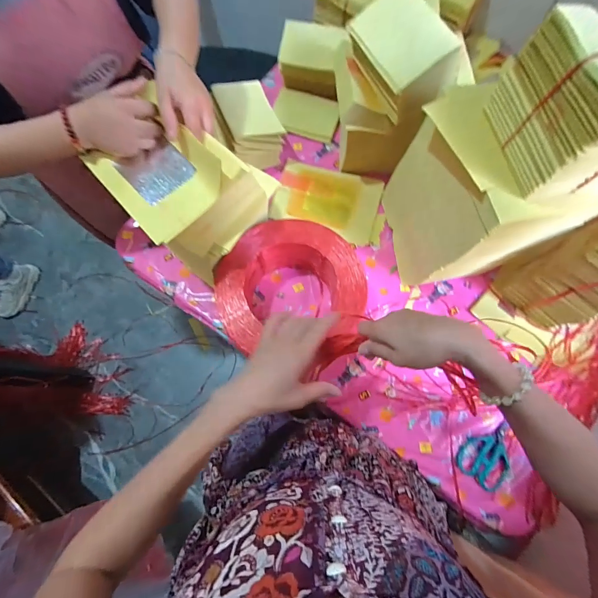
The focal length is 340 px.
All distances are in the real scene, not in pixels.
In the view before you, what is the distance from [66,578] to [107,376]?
1218 mm

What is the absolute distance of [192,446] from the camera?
0.352 m

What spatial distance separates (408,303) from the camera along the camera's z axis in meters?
0.703

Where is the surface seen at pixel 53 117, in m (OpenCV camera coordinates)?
(-0.363, -0.269, 0.496)

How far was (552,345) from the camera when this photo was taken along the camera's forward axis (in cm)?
66.9

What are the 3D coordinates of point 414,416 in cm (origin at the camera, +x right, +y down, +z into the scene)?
(21.7, 22.1, 63.2)

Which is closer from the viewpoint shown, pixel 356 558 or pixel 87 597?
pixel 356 558

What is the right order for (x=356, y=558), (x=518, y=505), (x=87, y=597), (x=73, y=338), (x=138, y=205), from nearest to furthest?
1. (x=356, y=558)
2. (x=87, y=597)
3. (x=138, y=205)
4. (x=518, y=505)
5. (x=73, y=338)

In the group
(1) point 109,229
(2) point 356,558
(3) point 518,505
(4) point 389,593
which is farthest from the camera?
(1) point 109,229

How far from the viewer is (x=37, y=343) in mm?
1382

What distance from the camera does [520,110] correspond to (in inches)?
16.61

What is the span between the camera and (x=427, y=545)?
24.2 centimetres

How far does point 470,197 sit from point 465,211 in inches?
0.92

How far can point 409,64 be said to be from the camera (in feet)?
1.779

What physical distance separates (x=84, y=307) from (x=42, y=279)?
0.242m

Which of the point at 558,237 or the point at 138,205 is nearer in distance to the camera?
the point at 138,205

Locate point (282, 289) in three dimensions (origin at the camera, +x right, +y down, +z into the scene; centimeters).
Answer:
(-3.5, -2.0, 70.7)

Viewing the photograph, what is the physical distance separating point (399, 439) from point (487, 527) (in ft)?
0.676

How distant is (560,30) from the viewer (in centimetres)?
35.8

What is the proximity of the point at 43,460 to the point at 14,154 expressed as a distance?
1099 mm

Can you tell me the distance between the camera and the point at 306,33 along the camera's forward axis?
0.732m

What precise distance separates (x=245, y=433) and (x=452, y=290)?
0.503 metres
